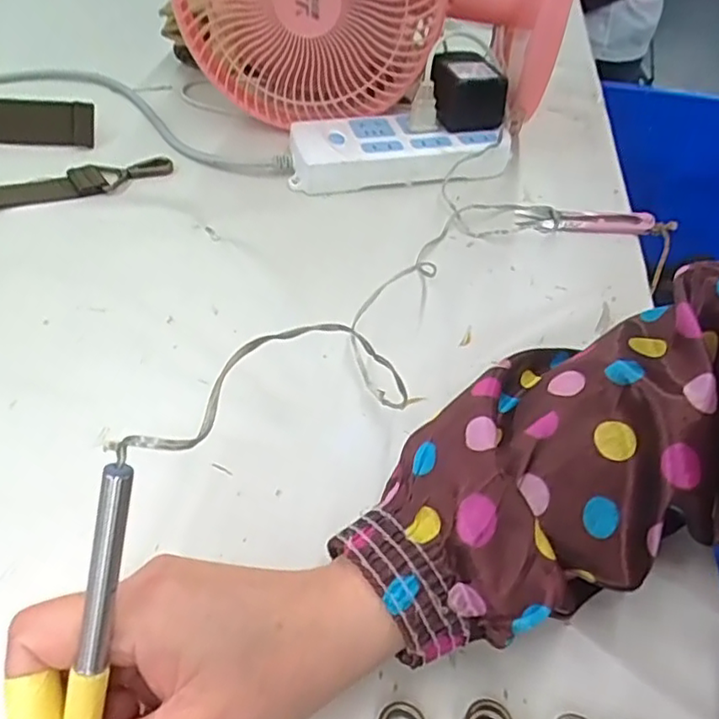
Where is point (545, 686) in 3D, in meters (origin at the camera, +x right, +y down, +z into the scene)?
(0.076, 0.135, 0.259)

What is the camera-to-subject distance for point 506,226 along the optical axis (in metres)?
0.479

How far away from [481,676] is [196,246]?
1.091ft

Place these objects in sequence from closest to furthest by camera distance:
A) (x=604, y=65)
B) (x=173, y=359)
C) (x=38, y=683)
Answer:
1. (x=38, y=683)
2. (x=173, y=359)
3. (x=604, y=65)

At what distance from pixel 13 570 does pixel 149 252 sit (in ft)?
0.771

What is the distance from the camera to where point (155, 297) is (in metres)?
0.412

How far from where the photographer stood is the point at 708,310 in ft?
0.930

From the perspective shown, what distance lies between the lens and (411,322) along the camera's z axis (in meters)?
0.414

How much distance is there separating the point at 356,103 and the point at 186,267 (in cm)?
23.3

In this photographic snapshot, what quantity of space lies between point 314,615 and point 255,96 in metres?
0.467

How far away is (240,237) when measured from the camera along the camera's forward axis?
1.515 ft

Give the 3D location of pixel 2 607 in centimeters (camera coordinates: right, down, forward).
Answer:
(-15.1, 10.5, 26.7)

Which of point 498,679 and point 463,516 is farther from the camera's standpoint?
point 498,679

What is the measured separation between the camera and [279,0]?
0.508 metres

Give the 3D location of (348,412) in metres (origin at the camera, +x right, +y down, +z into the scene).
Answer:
(-0.006, 0.030, 0.353)

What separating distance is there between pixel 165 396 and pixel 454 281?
8.17 inches

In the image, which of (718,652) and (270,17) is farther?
(270,17)

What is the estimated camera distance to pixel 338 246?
484 mm

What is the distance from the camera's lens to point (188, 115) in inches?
23.32

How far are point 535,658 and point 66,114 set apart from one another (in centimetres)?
53.9

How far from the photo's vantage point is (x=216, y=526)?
303 mm

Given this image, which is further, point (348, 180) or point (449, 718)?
point (348, 180)

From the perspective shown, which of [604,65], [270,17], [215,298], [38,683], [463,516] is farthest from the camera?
[604,65]
